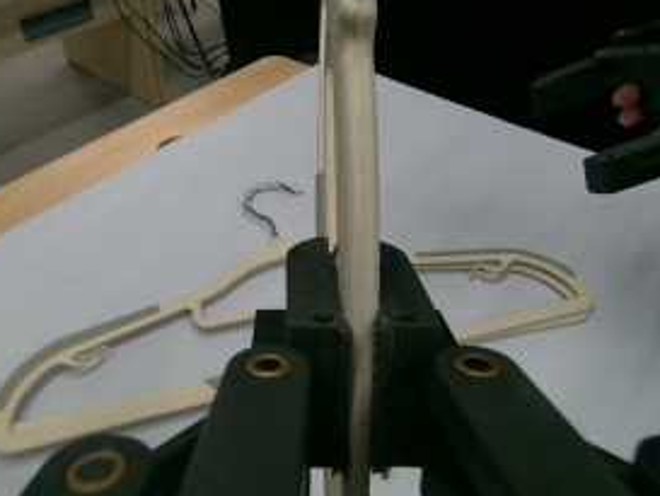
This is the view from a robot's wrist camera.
The spot at 395,453 and the spot at 25,313: which is further from the camera? Use a full sentence.
In terms of distance to the camera, between the spot at 395,453 and the spot at 25,313 the larger belongs to the spot at 25,313.
Report the depth value at the bar near 356,143. Use a full sentence.
Seen from the camera, the bar near 356,143 lies at a depth of 78 millimetres.
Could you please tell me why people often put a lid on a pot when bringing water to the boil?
A lid keeps the heat in, so the water boils sooner.
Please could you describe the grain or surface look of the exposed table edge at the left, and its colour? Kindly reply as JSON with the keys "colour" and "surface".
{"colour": "light brown", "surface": "wood-like"}
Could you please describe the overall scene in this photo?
A dark gripper in the foreground is holding a cream-coloured piece upright between its jaws, above a wooden-edged table with a pale covering. A cream clothes hanger lies on the table behind it. Another dark gripper-like device and some fingertips show at the right, and cables are visible in the background at the upper left.
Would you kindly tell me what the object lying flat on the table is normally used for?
It is normally used for hanging up clothes.
